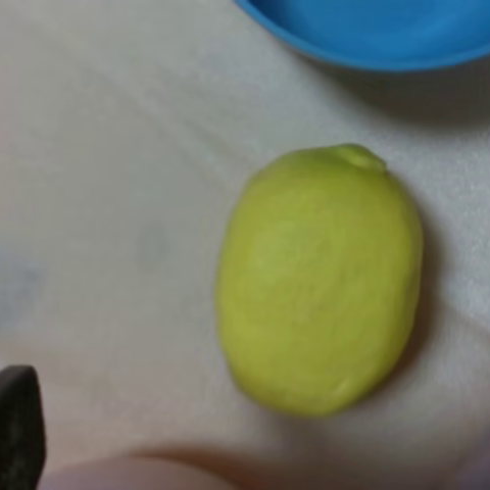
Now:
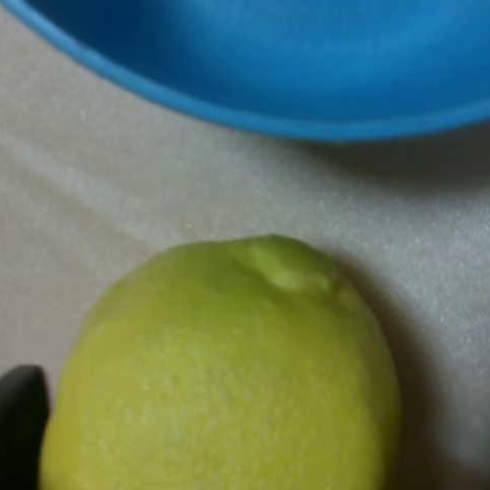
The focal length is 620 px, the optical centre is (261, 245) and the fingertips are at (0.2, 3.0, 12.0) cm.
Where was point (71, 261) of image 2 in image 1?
[212, 176]
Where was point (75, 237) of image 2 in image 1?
[214, 160]
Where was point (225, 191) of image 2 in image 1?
[310, 130]
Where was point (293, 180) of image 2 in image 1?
[354, 122]
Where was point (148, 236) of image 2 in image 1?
[261, 159]
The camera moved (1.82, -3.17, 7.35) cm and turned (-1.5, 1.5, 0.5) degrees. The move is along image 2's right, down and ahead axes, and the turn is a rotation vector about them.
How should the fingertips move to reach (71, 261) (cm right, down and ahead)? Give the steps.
Match in image 1: (212, 176)
Lens distortion: small
Corrected for the turn = (212, 176) rotated by (1.5, -1.5, -0.5) degrees = (195, 160)
Parallax in x = 195 - 71 = 124 px
Pixels from centre = 195 - 261 = -66 px
Depth = (focal length · move right - pixels from centre · move ahead) / parallax = (620 · 1.82 - (-66) · 7.35) / 124 = (1128.4 - (-485.1)) / 124 = 1613.5 / 124 = 13.0 cm
Right of the camera = (x - centre x) · depth / focal length = (71 - 261) · 13.0 / 620 = -4.0 cm
Down from the camera = (y - centre y) · depth / focal length = (261 - 245) · 13.0 / 620 = 0.3 cm
From the fingertips = (right, down, depth) - fingertips = (-4.0, 0.3, 13.0) - (0.2, 3.0, 12.0) = (-4.2, -2.7, 1.0) cm
Is that point where the fingertips would close? no
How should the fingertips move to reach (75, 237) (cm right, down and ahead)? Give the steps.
Match in image 1: (214, 160)
Lens distortion: small
Corrected for the turn = (214, 160) rotated by (1.5, -1.5, -0.5) degrees = (197, 144)
Parallax in x = 197 - 75 = 122 px
Pixels from centre = 197 - 261 = -64 px
Depth = (focal length · move right - pixels from centre · move ahead) / parallax = (620 · 1.82 - (-64) · 7.35) / 122 = (1128.4 - (-470.4)) / 122 = 1598.8 / 122 = 13.1 cm
Right of the camera = (x - centre x) · depth / focal length = (75 - 261) · 13.1 / 620 = -3.9 cm
Down from the camera = (y - centre y) · depth / focal length = (237 - 245) · 13.1 / 620 = -0.2 cm
From the fingertips = (right, down, depth) - fingertips = (-3.9, -0.2, 13.1) - (0.2, 3.0, 12.0) = (-4.1, -3.2, 1.1) cm
Is that point where the fingertips would close? no
